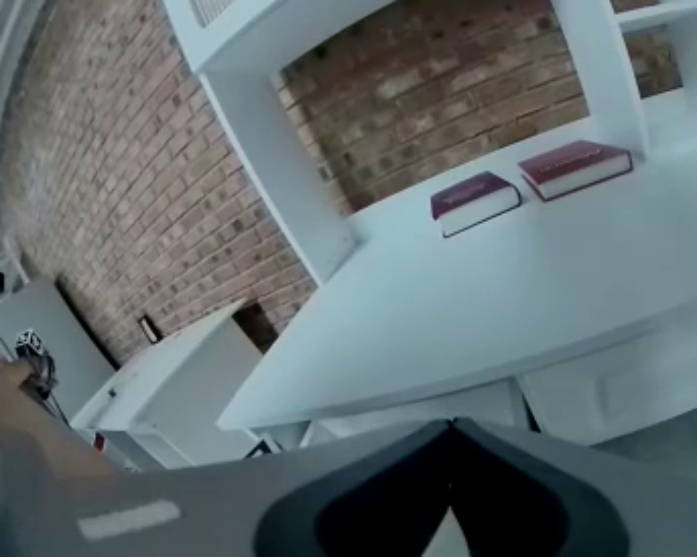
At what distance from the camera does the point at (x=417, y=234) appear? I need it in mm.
about 636 mm
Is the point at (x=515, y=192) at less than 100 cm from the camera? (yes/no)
yes
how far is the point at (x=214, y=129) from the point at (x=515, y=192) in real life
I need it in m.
about 0.917 m
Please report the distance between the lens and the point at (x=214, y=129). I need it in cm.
about 93.7 cm
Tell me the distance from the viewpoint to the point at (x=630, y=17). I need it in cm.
about 24.2 cm
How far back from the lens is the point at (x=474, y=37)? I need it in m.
about 0.569 m
